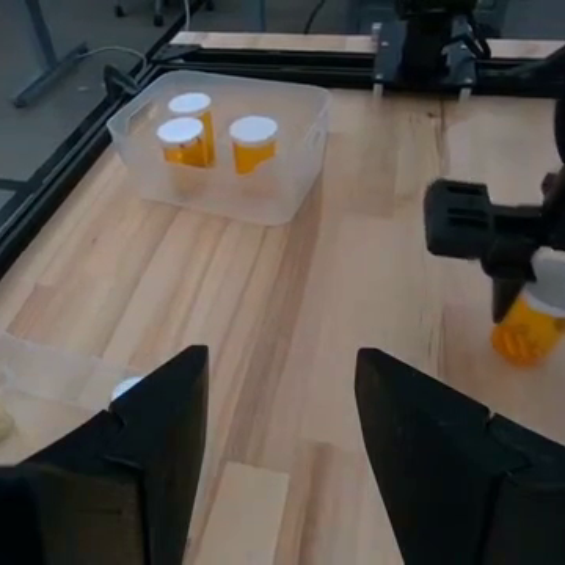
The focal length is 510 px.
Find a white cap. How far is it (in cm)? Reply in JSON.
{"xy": [253, 127], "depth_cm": 48.2}
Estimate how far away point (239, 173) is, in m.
0.456
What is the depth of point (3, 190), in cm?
211.9
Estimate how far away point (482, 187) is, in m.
0.316
